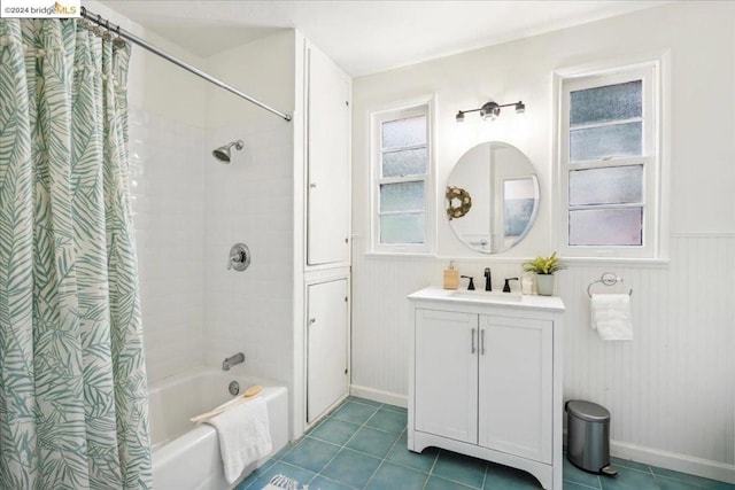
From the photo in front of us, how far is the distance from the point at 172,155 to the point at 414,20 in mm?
1775

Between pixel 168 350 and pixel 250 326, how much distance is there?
549mm

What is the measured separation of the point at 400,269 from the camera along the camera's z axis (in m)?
2.52

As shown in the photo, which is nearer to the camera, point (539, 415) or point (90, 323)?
point (90, 323)

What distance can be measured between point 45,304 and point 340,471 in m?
1.57

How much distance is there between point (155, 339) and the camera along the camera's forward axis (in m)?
2.11

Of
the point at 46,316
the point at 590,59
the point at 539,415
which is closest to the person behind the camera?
the point at 46,316

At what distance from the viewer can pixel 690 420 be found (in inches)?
71.4

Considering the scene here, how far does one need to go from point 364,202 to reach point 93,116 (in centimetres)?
177

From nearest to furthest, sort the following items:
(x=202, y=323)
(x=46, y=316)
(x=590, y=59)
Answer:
(x=46, y=316) → (x=590, y=59) → (x=202, y=323)

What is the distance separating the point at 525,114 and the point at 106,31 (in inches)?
86.8

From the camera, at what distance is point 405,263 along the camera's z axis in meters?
2.50

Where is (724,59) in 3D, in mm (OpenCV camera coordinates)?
(1880, -981, 1758)

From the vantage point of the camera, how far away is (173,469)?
1.40 metres

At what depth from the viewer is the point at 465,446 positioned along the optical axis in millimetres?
1843

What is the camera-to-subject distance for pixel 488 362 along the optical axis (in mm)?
1790

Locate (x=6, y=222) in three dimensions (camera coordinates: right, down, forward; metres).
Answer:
(-1.04, -0.07, 0.96)

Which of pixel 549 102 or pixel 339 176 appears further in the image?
pixel 339 176

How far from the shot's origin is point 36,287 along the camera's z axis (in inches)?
40.7

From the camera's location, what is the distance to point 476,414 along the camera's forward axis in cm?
182

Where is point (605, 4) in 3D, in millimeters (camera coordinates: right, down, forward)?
(1341, -1357, 1877)

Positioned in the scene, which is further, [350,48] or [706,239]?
[350,48]

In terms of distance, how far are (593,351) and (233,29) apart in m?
2.99
